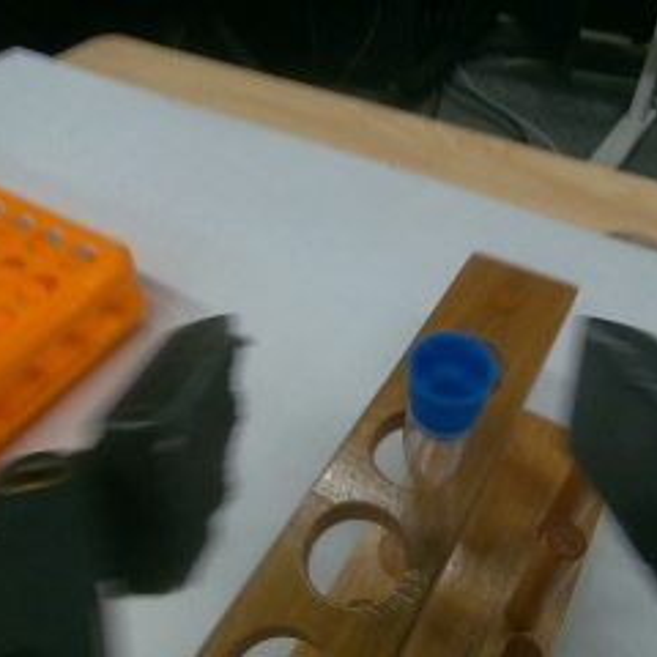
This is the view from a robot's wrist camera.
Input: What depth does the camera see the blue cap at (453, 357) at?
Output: Estimated at 11 cm.
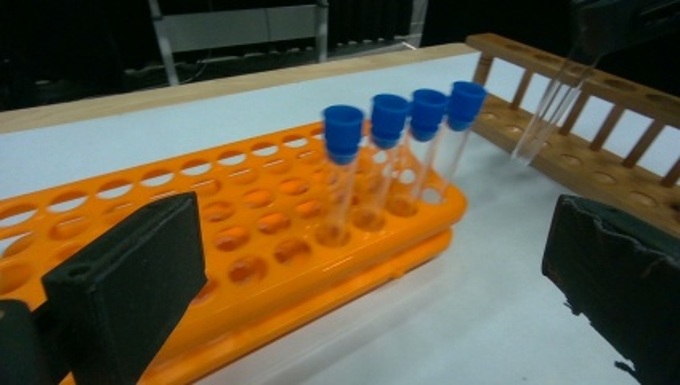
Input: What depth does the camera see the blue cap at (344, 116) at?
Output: Estimated at 13 cm.
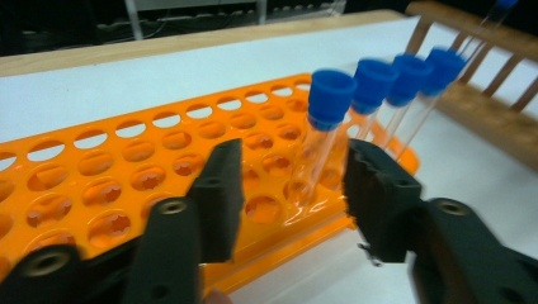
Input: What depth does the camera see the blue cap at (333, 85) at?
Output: Estimated at 10 cm.
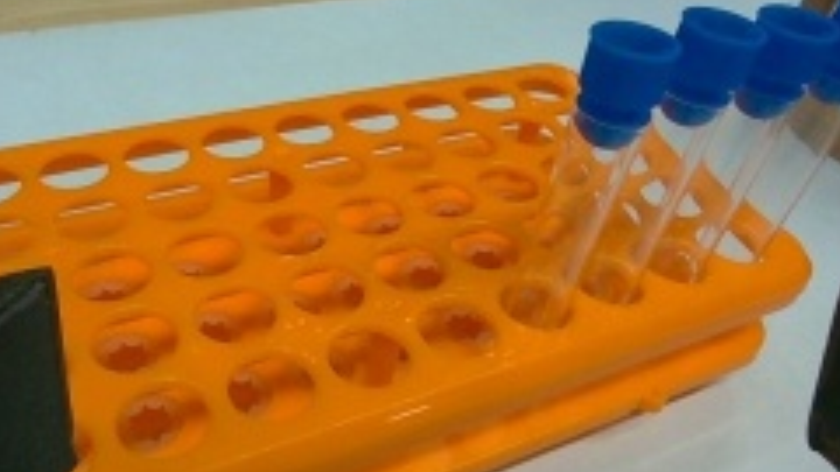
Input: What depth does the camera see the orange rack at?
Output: Estimated at 19 cm.
